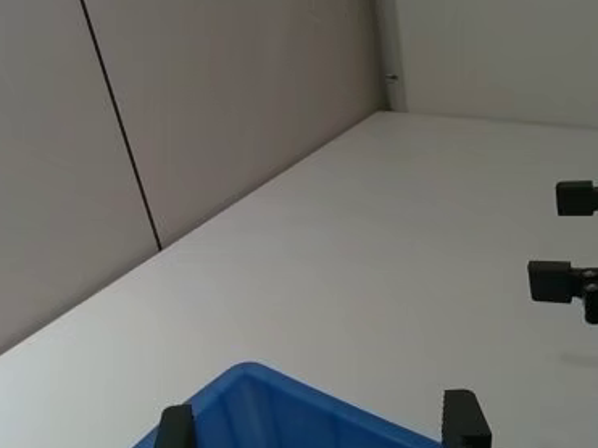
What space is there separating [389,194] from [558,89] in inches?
9.54

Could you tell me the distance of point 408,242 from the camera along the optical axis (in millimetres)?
592

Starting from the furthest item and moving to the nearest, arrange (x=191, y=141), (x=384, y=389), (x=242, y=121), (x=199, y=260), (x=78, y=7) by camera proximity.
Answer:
(x=242, y=121) → (x=191, y=141) → (x=199, y=260) → (x=78, y=7) → (x=384, y=389)

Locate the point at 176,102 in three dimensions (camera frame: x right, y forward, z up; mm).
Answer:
(-125, 642, 124)

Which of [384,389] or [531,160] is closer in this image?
[384,389]

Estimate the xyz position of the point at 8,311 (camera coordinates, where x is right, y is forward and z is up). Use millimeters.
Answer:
(-250, 543, -76)

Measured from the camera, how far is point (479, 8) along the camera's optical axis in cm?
74.0

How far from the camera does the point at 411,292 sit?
525 mm

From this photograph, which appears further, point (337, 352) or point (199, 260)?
point (199, 260)

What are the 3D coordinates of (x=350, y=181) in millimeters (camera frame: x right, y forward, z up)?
(58, 723, 49)

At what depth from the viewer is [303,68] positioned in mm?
775

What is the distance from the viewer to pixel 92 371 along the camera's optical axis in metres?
0.498

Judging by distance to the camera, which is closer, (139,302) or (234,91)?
(139,302)

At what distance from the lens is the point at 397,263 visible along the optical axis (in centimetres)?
56.6

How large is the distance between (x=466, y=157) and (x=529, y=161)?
0.070 metres

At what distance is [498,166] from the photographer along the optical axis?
0.697m

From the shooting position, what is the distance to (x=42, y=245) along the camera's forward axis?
55.7 cm

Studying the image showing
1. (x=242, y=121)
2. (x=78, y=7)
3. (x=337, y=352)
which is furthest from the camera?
(x=242, y=121)

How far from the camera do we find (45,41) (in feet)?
1.715

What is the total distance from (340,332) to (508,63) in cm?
43.3

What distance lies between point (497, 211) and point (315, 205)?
0.187m

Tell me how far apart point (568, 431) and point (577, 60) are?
0.467 meters

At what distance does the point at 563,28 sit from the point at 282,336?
470mm
